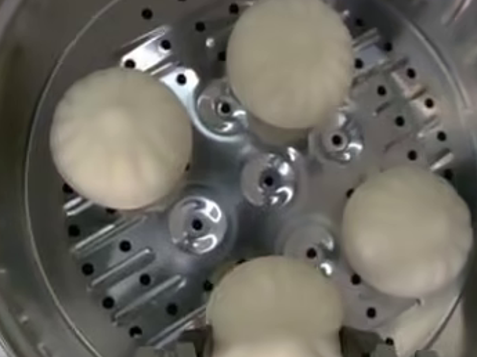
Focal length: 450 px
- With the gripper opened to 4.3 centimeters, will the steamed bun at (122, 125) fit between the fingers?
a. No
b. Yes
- a
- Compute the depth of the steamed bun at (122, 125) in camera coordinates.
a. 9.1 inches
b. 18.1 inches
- a
